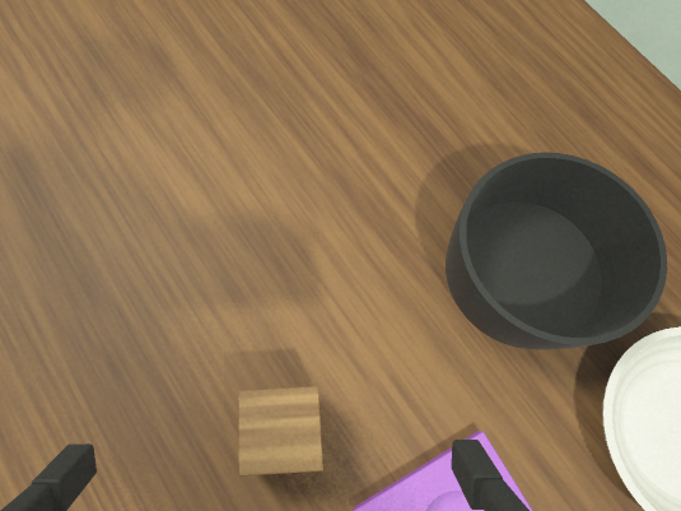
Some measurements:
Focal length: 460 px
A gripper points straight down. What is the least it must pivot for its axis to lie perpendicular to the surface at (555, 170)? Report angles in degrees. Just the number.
85
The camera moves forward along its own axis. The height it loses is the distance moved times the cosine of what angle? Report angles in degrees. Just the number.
22
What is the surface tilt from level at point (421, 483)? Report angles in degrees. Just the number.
0
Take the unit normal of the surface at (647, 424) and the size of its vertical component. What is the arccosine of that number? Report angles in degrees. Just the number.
0
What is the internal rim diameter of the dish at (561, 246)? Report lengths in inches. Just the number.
4
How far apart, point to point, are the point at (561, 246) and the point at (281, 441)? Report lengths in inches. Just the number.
8
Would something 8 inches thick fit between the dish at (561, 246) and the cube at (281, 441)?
No.
